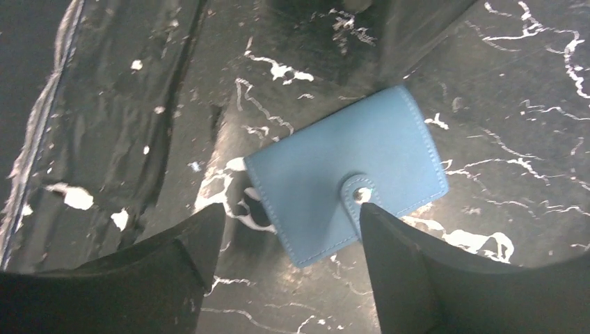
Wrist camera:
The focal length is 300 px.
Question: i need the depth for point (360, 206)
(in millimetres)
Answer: Close to 170 mm.

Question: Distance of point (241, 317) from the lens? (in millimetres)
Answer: 197 mm from the camera.

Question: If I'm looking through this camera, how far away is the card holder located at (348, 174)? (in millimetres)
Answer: Close to 171 mm.

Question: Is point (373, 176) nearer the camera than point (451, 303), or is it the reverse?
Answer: Point (451, 303) is closer.

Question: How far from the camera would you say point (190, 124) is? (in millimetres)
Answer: Looks like 192 mm.

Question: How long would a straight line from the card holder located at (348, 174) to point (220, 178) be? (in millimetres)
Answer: 80 mm or so.

